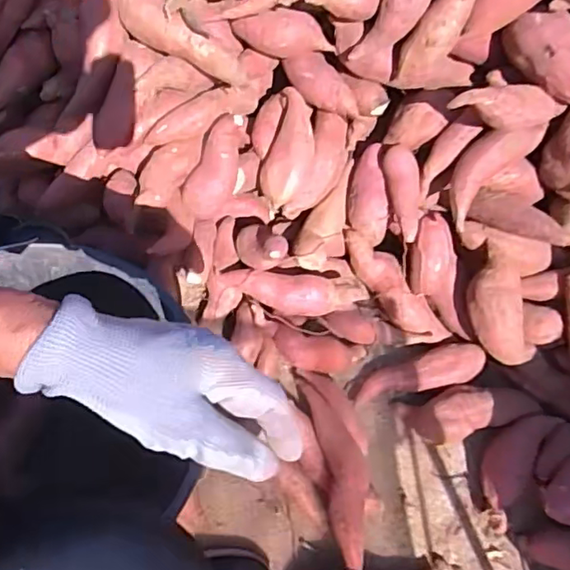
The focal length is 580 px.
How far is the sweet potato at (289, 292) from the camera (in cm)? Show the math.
Edges: (216, 284), (367, 297)
Real size ≈ 17.6 cm
Size in the image = √((367 - 216)² + (297 - 284)²) = 152 px
Depth = focal length · real size / size in the image = 580 · 17.6 / 152 = 67.2 cm
